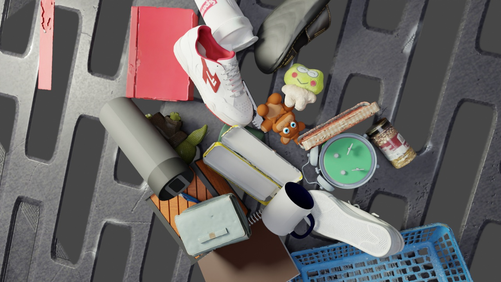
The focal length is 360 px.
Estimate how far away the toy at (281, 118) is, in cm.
82.1
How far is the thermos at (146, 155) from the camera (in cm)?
73.8
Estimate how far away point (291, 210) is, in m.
0.764
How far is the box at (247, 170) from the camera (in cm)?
80.4
